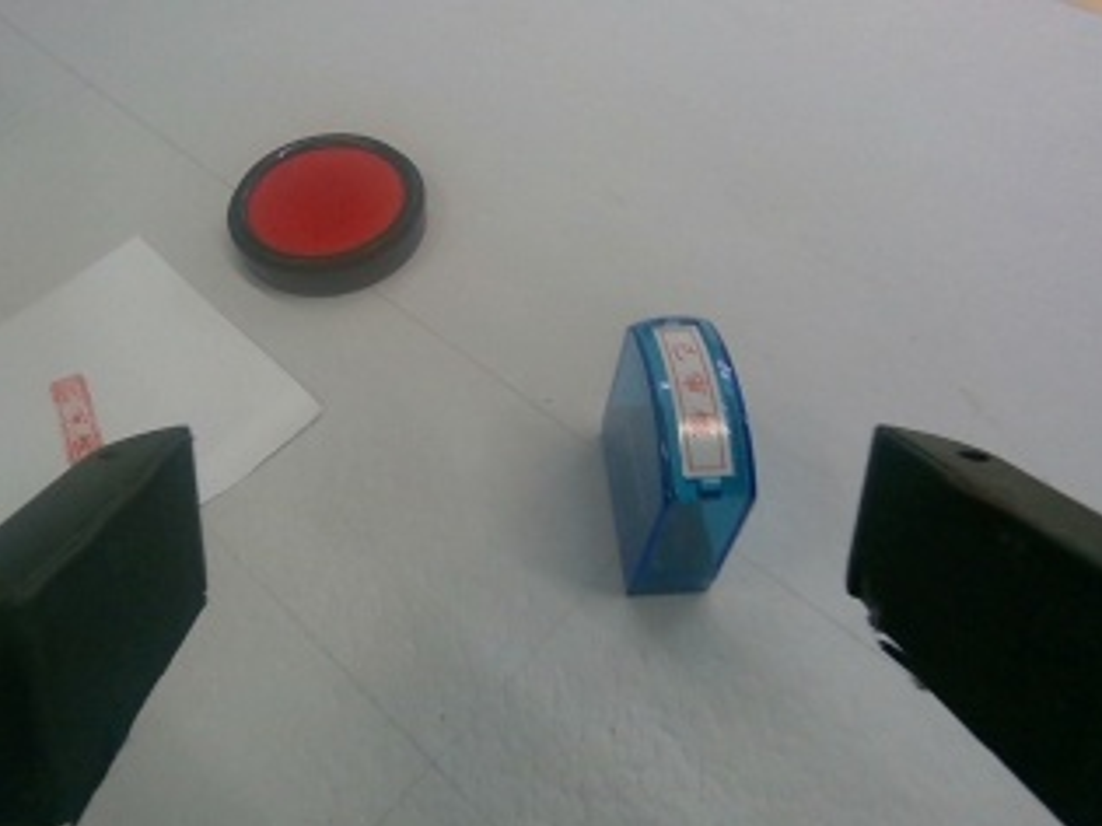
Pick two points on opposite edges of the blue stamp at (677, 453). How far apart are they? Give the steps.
Physical size ≈ 6.7 cm
Endpoints: (659, 321), (697, 588)
Size in pixels = √((697 − 659)² + (588 − 321)²) = 270 px
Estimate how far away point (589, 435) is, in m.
0.222
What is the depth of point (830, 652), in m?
0.185
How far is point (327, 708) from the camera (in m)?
0.187
